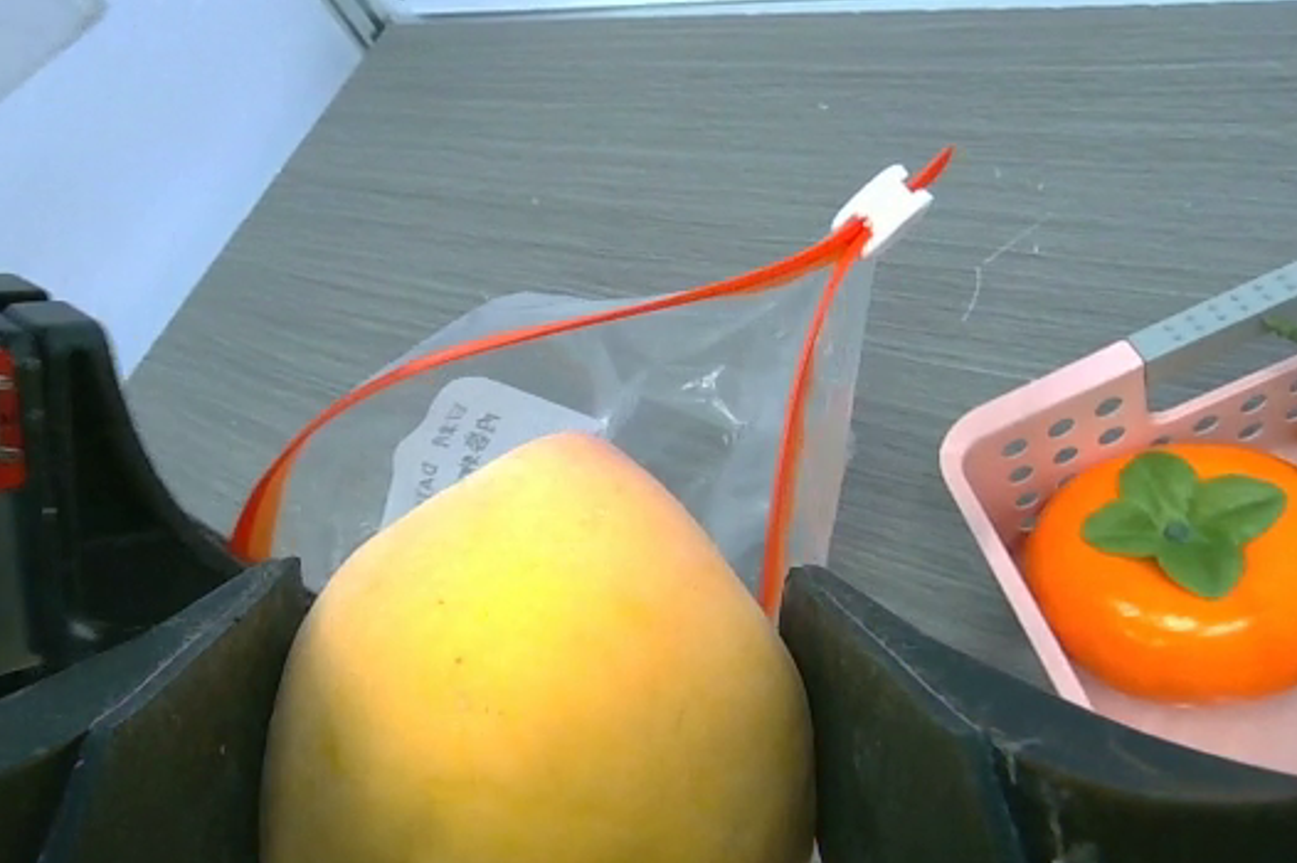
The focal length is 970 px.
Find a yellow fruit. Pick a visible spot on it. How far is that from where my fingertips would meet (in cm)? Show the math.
Where the fingertips would meet: at (539, 586), depth ≈ 14.9 cm
Yellow fruit: at (536, 814), depth ≈ 9.5 cm
Ahead = object depth − fingertip depth = 9.5 − 14.9 = -5.4 cm
Right of the fingertips ≈ 0.0 cm
Down from the fingertips ≈ 1.6 cm
Total distance = √(ahead² + right² + down²) = √((-5.4)² + 0.0² + 1.6²) = 5.6 cm
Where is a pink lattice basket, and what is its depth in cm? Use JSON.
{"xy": [1078, 415], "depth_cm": 29.1}
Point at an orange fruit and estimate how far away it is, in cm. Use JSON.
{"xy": [1162, 642], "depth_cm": 26.6}
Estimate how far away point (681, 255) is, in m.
0.507
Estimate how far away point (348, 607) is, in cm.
11.5
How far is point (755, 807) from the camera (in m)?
0.104
